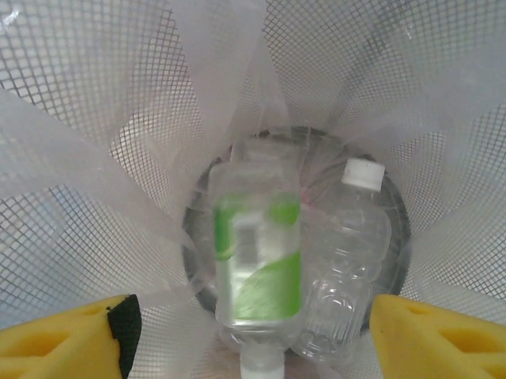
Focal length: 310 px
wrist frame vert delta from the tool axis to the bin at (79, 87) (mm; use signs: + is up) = 59
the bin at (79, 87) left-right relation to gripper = left
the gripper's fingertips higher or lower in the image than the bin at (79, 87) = lower
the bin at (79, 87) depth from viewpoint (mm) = 107
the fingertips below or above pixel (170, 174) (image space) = below
